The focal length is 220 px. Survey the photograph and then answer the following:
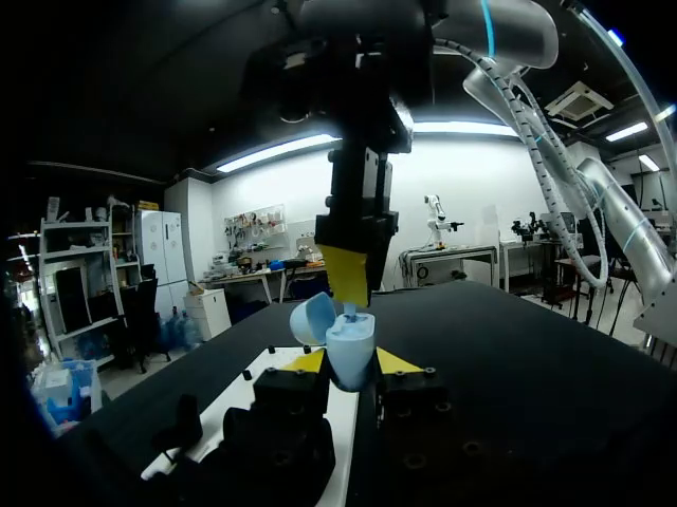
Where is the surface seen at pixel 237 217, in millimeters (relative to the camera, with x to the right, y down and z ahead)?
(-1929, -810, 3275)

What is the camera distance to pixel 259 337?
0.41 m

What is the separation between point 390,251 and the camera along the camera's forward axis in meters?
3.00

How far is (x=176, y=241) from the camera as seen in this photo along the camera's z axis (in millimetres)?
2597

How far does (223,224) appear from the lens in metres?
3.33

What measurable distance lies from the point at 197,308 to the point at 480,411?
282.9 centimetres

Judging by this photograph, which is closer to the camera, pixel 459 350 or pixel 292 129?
pixel 459 350

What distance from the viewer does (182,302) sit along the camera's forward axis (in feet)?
8.46

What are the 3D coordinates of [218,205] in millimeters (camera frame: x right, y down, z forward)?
(-2411, -1077, 3338)

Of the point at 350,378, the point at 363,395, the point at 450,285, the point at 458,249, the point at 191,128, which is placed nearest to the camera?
the point at 350,378

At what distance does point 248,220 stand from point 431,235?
2.79 m

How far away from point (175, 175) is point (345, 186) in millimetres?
4333

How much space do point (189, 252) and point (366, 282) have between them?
145.57 inches

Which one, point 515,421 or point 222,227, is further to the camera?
point 222,227

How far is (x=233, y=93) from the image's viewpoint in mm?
2078

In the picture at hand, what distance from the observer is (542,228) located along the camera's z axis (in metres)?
2.32

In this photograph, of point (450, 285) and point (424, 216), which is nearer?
point (450, 285)

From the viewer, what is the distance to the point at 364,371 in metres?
0.11

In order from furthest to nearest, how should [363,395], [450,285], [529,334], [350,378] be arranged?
[450,285] > [529,334] > [363,395] > [350,378]

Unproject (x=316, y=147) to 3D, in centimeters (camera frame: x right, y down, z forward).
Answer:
(-57.8, -183.8, 307.6)

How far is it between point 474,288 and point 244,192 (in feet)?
12.12

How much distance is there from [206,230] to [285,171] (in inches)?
66.33

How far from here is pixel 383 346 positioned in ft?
1.05
